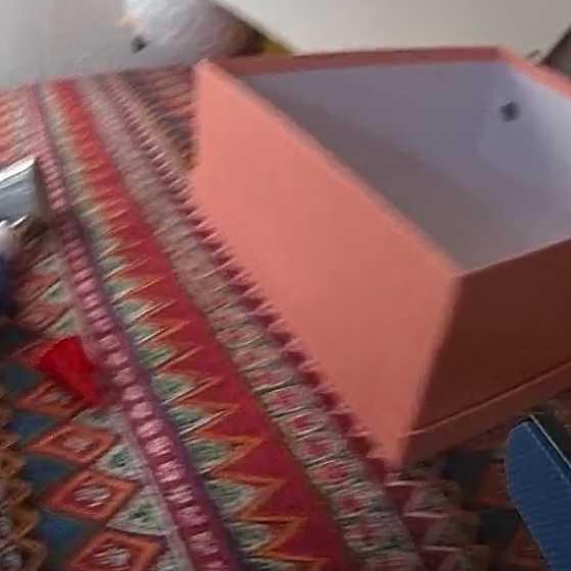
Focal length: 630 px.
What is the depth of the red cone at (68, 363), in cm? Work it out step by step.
Physical span ≈ 4.4 cm
Edges: (50, 345), (101, 396)
Apparent span = √((101 − 50)² + (396 − 345)²) = 72 px
Distance from the camera = focal length × physical span / apparent span = 630 × 4.4 / 72 = 38.5 cm
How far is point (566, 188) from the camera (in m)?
0.56
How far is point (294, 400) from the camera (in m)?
0.36
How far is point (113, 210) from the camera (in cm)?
53.7
